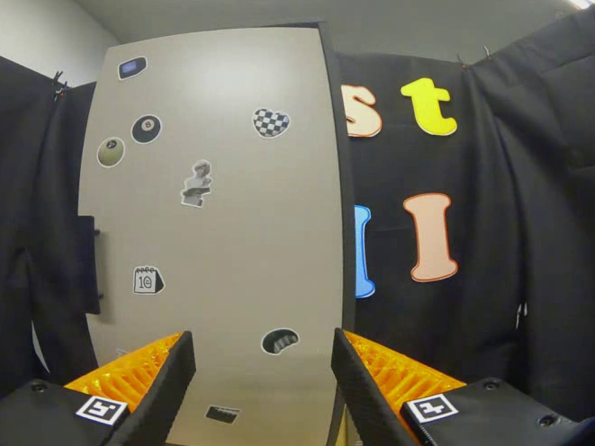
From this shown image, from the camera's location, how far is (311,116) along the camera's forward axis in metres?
0.347

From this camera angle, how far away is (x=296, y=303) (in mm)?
340

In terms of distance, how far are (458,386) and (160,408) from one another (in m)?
0.113

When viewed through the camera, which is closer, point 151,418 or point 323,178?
point 151,418

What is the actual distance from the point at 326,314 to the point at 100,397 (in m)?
0.306

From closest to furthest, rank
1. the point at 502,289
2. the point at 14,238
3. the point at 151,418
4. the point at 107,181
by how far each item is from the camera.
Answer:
the point at 151,418 < the point at 107,181 < the point at 14,238 < the point at 502,289

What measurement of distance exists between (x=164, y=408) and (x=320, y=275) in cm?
27.3

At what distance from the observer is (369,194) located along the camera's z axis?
2.718ft

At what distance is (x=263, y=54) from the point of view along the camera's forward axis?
34.1cm

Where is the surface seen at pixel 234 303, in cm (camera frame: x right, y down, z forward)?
(-7.4, 11.1, 32.9)

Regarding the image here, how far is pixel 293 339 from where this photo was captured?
0.339 metres

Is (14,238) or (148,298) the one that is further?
(14,238)

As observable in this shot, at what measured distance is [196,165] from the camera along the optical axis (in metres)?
0.319

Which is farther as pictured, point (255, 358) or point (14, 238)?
point (14, 238)

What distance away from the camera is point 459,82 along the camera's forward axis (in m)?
0.855

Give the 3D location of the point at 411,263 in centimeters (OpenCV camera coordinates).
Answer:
(34.2, 13.5, 80.3)

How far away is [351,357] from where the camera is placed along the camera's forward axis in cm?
11.5

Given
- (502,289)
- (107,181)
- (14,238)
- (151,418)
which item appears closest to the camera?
(151,418)

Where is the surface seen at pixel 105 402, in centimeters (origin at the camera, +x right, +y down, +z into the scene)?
(-5.8, 6.6, 5.9)

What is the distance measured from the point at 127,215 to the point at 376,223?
67.7cm

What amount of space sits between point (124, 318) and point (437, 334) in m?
0.863

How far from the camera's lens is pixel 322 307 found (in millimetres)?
342

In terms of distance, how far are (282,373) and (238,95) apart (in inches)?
16.53
